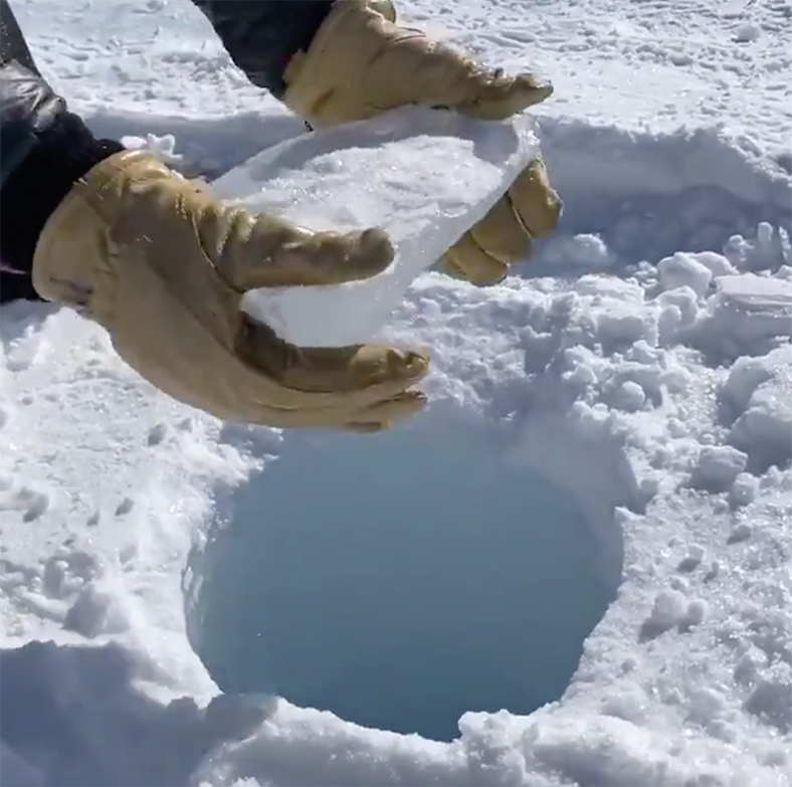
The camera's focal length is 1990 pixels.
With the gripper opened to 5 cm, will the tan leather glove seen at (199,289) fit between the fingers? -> Nope.
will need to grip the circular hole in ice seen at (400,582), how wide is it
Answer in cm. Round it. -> 30 cm.
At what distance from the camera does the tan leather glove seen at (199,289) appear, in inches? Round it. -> 44 in.
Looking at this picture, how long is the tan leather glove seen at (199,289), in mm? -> 236 mm.
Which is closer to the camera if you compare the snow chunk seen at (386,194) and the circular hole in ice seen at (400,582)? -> The snow chunk.
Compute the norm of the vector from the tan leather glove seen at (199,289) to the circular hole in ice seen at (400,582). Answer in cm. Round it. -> 42 cm.
